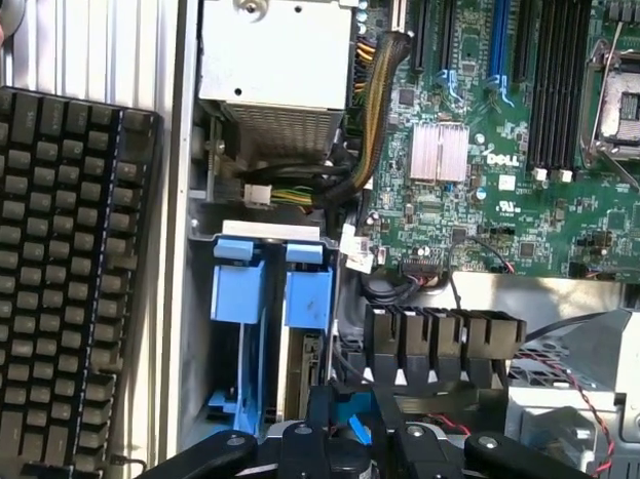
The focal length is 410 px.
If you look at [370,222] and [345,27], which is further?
[370,222]

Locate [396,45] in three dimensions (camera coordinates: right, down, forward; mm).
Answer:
(45, -115, 240)

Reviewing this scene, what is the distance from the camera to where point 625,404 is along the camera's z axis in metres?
0.260

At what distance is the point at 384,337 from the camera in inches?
10.10

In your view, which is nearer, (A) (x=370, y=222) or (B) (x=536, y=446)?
(B) (x=536, y=446)

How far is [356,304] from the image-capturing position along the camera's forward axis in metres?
0.344

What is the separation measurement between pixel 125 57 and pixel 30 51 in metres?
0.077

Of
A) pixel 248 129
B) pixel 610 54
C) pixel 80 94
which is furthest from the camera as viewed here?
pixel 80 94

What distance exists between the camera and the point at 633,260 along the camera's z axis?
33.8 cm

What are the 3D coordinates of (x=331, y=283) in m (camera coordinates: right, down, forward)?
(0.005, 0.021, 0.190)

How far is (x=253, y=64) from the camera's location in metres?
0.172

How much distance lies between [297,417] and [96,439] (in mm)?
215

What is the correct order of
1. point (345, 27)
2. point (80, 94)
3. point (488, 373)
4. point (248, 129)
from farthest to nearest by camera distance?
point (80, 94) → point (488, 373) → point (248, 129) → point (345, 27)

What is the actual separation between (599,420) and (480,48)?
275 mm

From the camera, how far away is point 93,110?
300 millimetres

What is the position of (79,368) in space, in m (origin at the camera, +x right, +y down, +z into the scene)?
(-0.190, 0.102, 0.315)

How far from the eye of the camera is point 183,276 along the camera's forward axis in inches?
6.77

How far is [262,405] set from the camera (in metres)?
0.235

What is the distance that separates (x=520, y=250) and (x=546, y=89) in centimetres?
13.2

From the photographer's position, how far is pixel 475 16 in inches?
12.62

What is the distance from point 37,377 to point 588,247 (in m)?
0.460

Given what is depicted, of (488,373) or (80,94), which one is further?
(80,94)

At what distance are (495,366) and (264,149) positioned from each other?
8.51 inches
